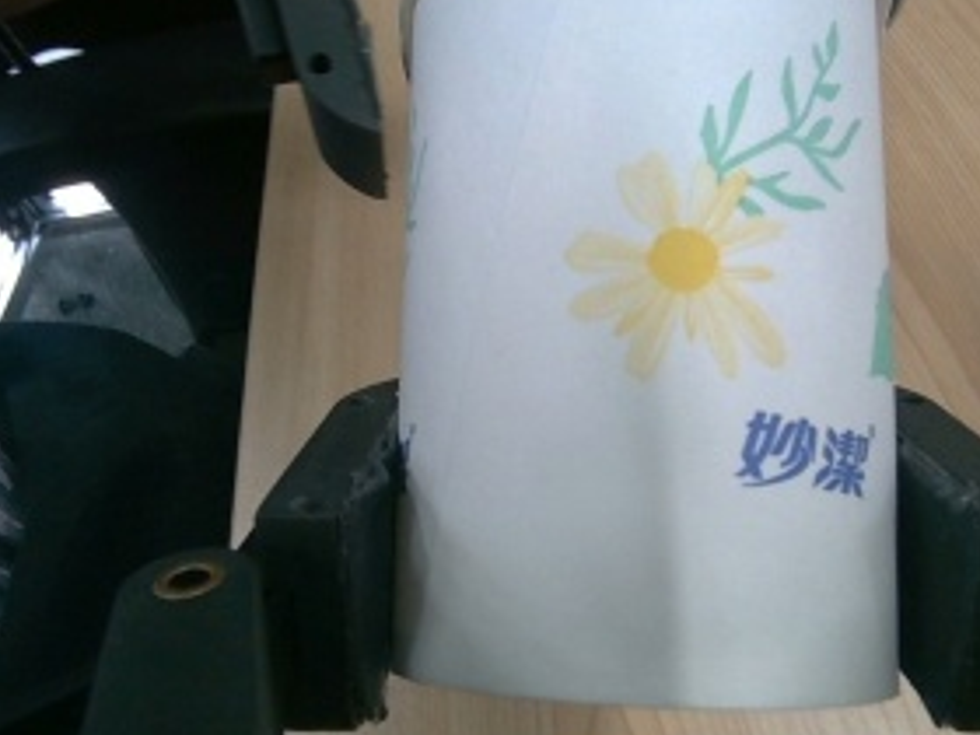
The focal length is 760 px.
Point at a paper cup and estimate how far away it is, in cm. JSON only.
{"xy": [645, 565], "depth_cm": 6.8}
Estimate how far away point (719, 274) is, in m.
0.07
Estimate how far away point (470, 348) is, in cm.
7.3
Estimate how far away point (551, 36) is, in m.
0.07
